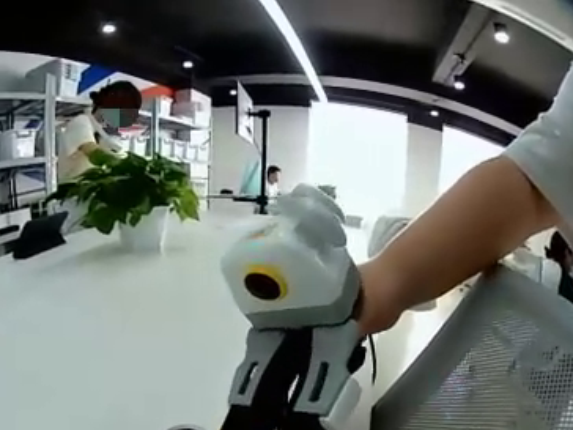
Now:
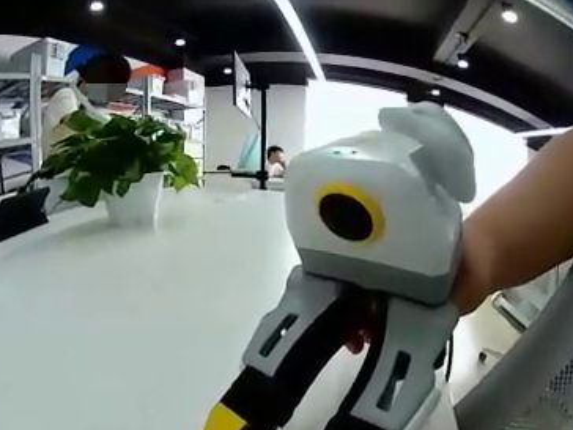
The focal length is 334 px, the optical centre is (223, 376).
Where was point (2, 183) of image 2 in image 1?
[15, 198]
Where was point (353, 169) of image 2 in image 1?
[259, 253]
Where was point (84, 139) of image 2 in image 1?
[101, 173]
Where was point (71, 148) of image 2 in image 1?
[91, 182]
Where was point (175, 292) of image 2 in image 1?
[177, 311]
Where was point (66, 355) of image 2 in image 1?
[99, 354]
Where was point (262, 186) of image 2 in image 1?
[261, 211]
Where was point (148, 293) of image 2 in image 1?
[156, 312]
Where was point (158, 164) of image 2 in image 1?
[165, 198]
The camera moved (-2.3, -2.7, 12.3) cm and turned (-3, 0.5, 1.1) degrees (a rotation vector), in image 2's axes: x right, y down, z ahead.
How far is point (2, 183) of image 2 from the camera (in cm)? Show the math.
Match in image 1: (15, 198)
Lens distortion: too large to triangulate
Depth ≈ 192.0 cm
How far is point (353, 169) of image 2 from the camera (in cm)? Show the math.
Match in image 1: (259, 253)
Lens distortion: too large to triangulate
Depth ≈ 9.8 cm
